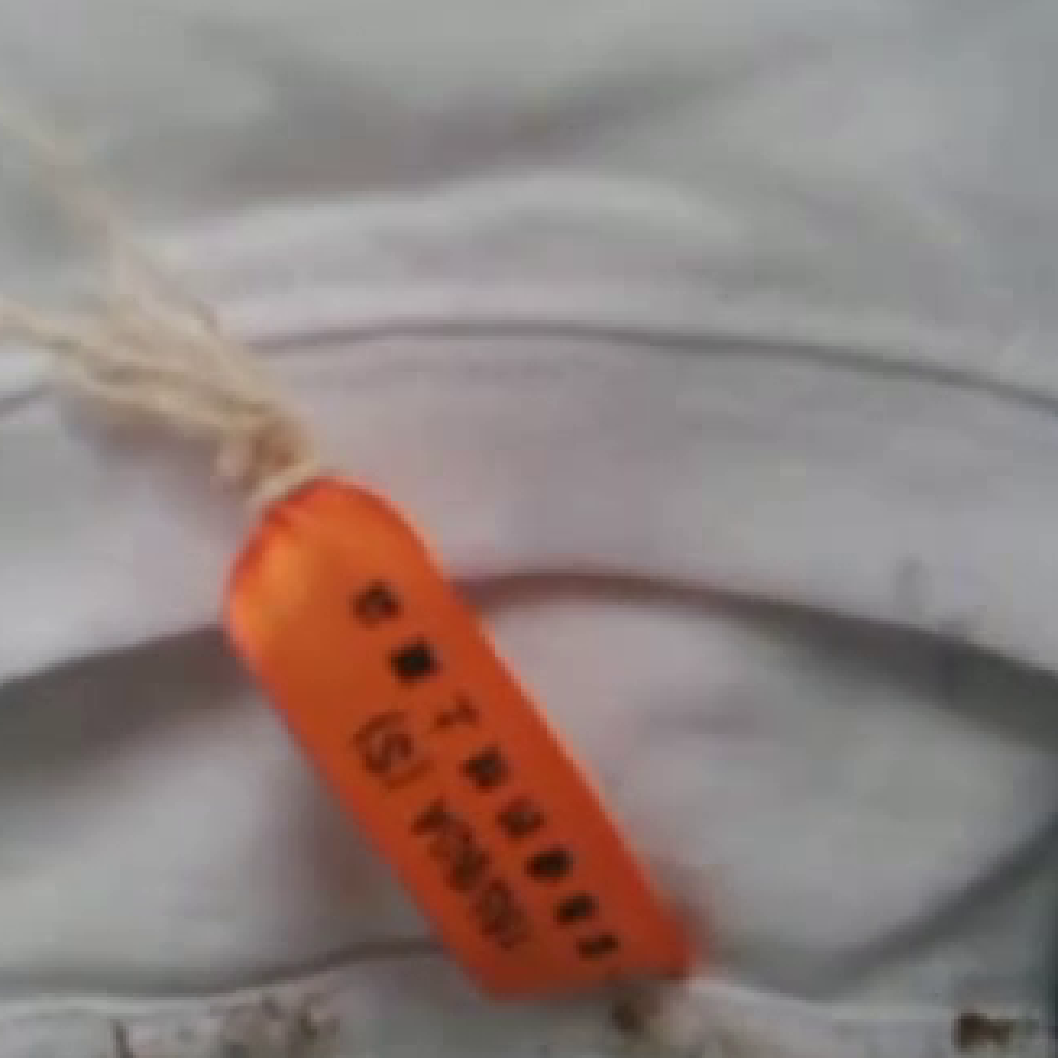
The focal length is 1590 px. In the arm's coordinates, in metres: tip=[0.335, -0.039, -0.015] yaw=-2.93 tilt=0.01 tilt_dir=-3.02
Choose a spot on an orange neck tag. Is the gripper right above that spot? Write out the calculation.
Orange neck tag: pixel (444, 752)
Going straight down, the gripper lands at: (459, 906)
Offset right in the picture ≈ -0.001 m
Offset up in the picture ≈ 0.022 m
Picture right, in the arm's axes = (cos(yaw), sin(yaw)) = (cos(-2.93), sin(-2.93)) = (-0.978, -0.210)
Picture up, in the arm's axes = (-sin(yaw), cos(yaw)) = (0.210, -0.978)
Move = offset right × picture right + offset up × picture up = -0.001 × (-0.978, -0.210) + 0.022 × (0.210, -0.978) = (0.006, -0.021) m
New position = tip + move = (0.335, -0.039) + (0.006, -0.021) = (0.341, -0.060) m
Length of the move = √(0.006² + (-0.021)²) = 0.022 m
Lined up (within 0.02 m)? 0.022 ≥ 0.02, so no
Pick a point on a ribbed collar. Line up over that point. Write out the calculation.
Ribbed collar: pixel (703, 441)
Going straight down, the gripper lands at: (459, 906)
Offset right in the picture ≈ 0.016 m
Offset up in the picture ≈ 0.037 m
Picture right, in the arm's axes = (cos(yaw), sin(yaw)) = (cos(-2.93), sin(-2.93)) = (-0.978, -0.210)
Picture up, in the arm's axes = (-sin(yaw), cos(yaw)) = (0.210, -0.978)
Move = offset right × picture right + offset up × picture up = 0.016 × (-0.978, -0.210) + 0.037 × (0.210, -0.978) = (-0.008, -0.040) m
New position = tip + move = (0.335, -0.039) + (-0.008, -0.040) = (0.327, -0.079) m
Length of the move = √((-0.008)² + (-0.040)²) = 0.041 m
Already lined up (within 0.02 m)? 0.041 ≥ 0.02, so no
